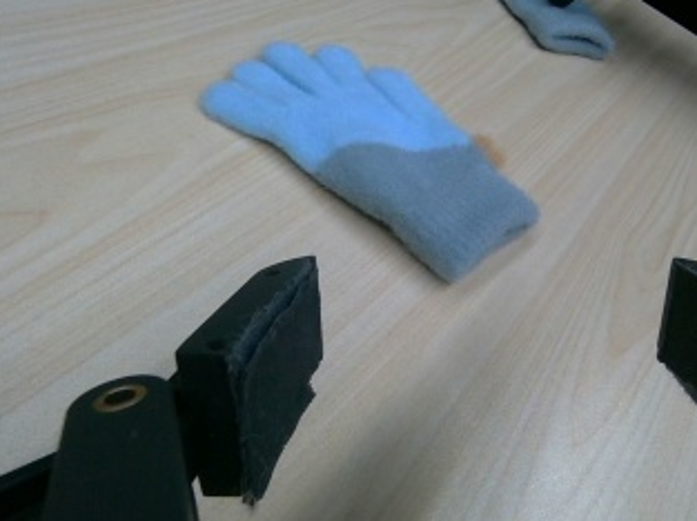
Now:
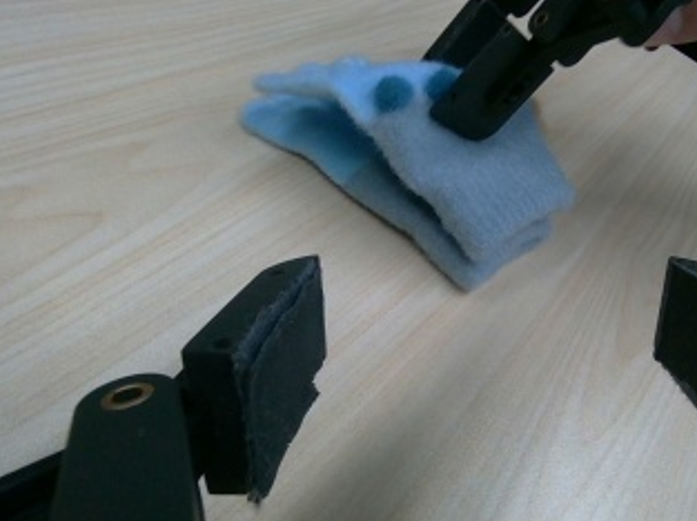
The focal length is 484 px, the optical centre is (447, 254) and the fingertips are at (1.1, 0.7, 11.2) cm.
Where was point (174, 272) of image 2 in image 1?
[129, 274]
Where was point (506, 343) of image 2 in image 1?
[492, 340]
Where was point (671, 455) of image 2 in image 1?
[666, 454]
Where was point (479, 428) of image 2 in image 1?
[465, 430]
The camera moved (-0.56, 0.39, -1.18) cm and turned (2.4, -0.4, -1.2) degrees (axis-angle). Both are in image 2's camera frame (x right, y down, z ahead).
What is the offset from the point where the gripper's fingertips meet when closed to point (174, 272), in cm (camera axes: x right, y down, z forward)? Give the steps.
Same point in image 1: (129, 274)
Lens distortion: small
Without the rotation = (129, 274) rotated by (-2.4, 0.4, 1.2) degrees = (133, 288)
Disparity in x = 133 - 174 = -41 px
Pixels from centre = 133 - 447 = -314 px
Depth = (focal length × move right - pixels from centre × move ahead) / disparity = (484 × (-0.56) - (-314) × (-1.18)) / (-41) = (-271.04 - 370.52) / (-41) = -641.56 / (-41) = 15.6 cm
Right of the camera = (x - centre x) × depth / focal length = (174 - 447) × 15.6 / 484 = -8.8 cm
Down from the camera = (y - centre y) × depth / focal length = (272 - 254) × 15.6 / 484 = 0.6 cm
From the fingertips = (right, down, depth) - fingertips = (-8.8, 0.6, 15.6) - (1.1, 0.7, 11.2) = (-9.9, -0.1, 4.4) cm
Is that point where the fingertips would close? no
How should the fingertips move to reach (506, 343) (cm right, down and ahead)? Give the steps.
Same point in image 1: (492, 340)
Lens distortion: small
Without the rotation = (492, 340) rotated by (-2.4, 0.4, 1.2) degrees = (494, 362)
Disparity in y = 362 - 343 = 19 px
Pixels from centre = 362 - 254 = 108 px
Depth = (focal length × move down - pixels from centre × move ahead) / disparity = (484 × 0.39 - 108 × (-1.18)) / 19 = (188.76 - (-127.44)) / 19 = 316.2 / 19 = 16.6 cm
Right of the camera = (x - centre x) × depth / focal length = (506 - 447) × 16.6 / 484 = 2.0 cm
Down from the camera = (y - centre y) × depth / focal length = (343 - 254) × 16.6 / 484 = 3.1 cm
From the fingertips = (right, down, depth) - fingertips = (2.0, 3.1, 16.6) - (1.1, 0.7, 11.2) = (0.9, 2.4, 5.4) cm
Is that point where the fingertips would close? no
